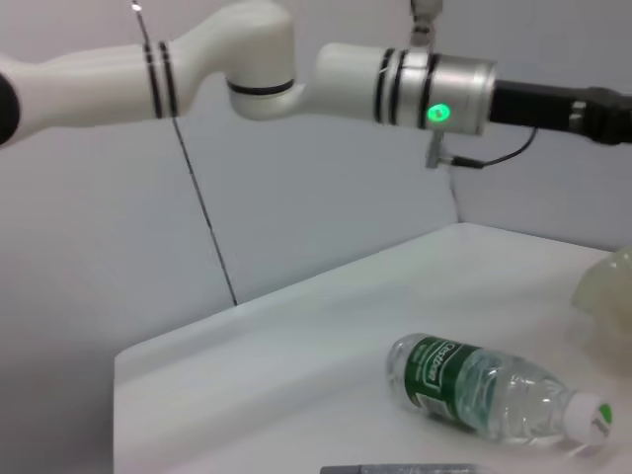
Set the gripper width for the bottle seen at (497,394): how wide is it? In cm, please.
6.4

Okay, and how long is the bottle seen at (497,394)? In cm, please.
18.0

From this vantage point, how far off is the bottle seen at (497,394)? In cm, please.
42.0

